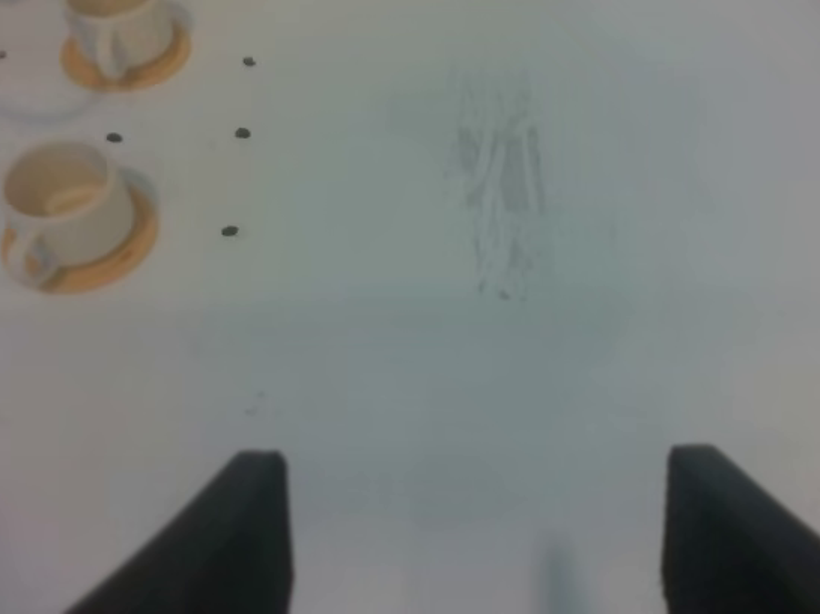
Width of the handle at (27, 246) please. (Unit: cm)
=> 2.1
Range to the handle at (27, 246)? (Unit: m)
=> 0.410
